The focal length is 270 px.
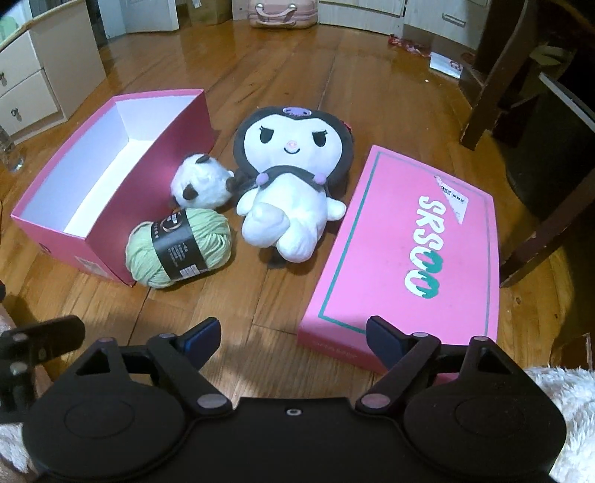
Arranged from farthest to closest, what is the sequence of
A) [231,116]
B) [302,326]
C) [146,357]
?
[231,116]
[302,326]
[146,357]

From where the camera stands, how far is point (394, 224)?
224mm

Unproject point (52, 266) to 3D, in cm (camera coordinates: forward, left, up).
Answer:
(24.6, 29.0, -0.7)

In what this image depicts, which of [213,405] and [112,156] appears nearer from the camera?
[213,405]

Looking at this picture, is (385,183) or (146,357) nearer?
(146,357)

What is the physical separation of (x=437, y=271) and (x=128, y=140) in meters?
0.42

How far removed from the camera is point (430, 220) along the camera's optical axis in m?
0.23

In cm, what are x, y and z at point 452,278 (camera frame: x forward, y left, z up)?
(20.2, -13.2, -1.5)

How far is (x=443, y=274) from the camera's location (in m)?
0.20

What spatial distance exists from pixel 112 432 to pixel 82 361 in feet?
0.12

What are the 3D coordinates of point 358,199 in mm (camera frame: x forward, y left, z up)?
(235, -58, 53)

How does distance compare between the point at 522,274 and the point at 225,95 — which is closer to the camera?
the point at 522,274

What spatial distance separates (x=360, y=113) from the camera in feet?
1.27

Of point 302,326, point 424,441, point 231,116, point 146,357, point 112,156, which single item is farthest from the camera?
point 231,116

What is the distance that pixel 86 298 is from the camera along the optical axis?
22.9 cm

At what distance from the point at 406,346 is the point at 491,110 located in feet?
1.33

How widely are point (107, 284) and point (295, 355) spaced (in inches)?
7.79

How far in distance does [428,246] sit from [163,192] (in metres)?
0.25

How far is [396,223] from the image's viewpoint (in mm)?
225

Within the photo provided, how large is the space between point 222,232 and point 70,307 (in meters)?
0.19

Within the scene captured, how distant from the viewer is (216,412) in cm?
5.3

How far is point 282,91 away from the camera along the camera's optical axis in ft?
1.40

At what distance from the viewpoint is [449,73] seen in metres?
0.52
